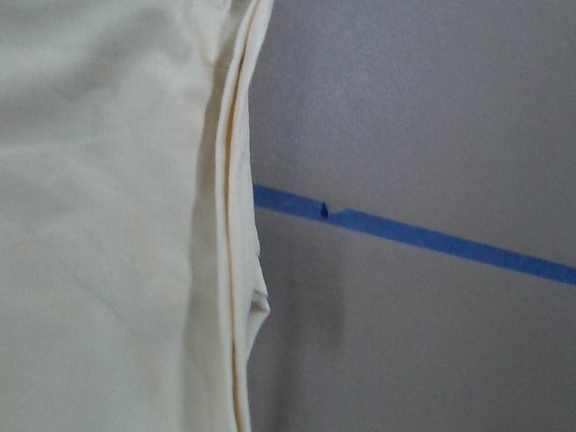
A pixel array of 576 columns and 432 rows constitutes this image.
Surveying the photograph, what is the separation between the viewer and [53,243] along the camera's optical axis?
0.596 ft

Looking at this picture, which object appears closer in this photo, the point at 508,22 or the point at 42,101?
the point at 42,101

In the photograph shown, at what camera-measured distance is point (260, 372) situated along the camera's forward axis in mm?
201

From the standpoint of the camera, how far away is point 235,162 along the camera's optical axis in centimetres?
19.8

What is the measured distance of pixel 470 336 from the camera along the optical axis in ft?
0.759

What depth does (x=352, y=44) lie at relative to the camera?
0.235 meters

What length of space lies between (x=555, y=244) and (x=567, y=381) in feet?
0.246

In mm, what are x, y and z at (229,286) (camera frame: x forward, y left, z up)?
(195, 25, -31)

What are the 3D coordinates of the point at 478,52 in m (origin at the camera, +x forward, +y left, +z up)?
(0.255, -0.108, 0.093)

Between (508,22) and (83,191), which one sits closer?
(83,191)

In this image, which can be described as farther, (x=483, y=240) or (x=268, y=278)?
(x=483, y=240)

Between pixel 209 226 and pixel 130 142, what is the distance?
0.160ft

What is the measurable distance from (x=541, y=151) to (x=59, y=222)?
253 mm

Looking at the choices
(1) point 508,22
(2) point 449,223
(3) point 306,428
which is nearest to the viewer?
(3) point 306,428

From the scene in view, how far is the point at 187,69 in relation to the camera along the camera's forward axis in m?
0.204

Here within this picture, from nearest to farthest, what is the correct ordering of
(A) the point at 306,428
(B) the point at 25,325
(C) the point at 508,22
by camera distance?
(B) the point at 25,325 < (A) the point at 306,428 < (C) the point at 508,22

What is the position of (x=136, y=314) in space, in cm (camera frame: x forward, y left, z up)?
(18.6, 6.2, -4.1)

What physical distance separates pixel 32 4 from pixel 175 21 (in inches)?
2.29

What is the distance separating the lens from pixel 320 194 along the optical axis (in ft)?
0.721

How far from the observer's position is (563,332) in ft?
0.809

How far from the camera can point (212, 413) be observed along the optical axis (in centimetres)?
19.0

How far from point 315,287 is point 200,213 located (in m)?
0.064

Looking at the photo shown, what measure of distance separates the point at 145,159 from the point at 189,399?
0.103 m
